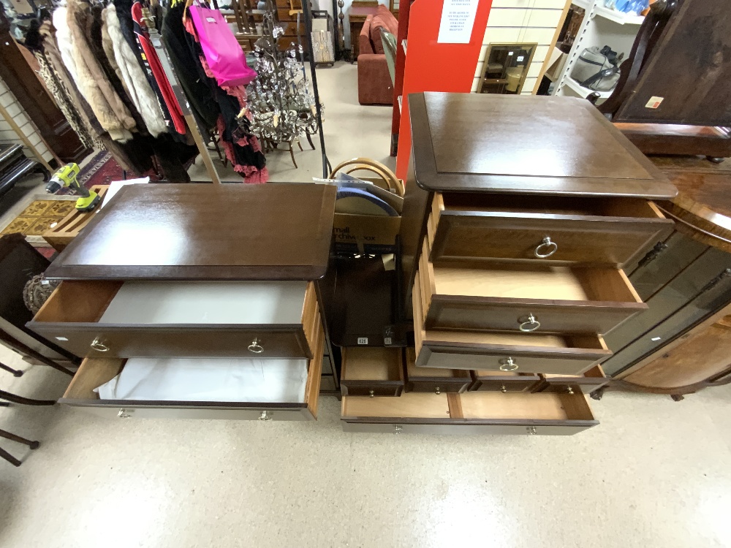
the white fabric drawer liner at (208, 380) length	2.0 feet
distance the yellow cordless drill at (74, 183) to the cardboard box at (365, 232)	3.9 feet
the yellow cordless drill at (74, 183) size along longest axis	0.7 feet
distance camera to the yellow cordless drill at (74, 183)	5.0 feet
